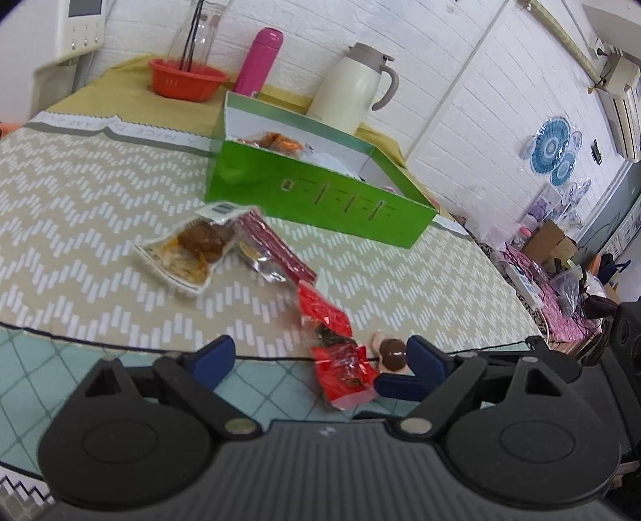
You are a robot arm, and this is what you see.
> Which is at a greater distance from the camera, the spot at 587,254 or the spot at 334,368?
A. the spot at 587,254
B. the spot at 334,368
A
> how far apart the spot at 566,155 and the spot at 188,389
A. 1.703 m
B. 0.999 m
A
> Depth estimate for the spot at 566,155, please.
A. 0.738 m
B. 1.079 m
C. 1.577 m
B
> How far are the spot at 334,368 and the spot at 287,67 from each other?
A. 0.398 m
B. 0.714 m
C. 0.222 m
B
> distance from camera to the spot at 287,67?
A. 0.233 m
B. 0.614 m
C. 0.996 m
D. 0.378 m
B
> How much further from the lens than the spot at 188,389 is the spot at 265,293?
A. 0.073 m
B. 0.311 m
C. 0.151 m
C
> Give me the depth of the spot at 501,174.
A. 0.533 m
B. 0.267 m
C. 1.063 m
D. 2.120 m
C
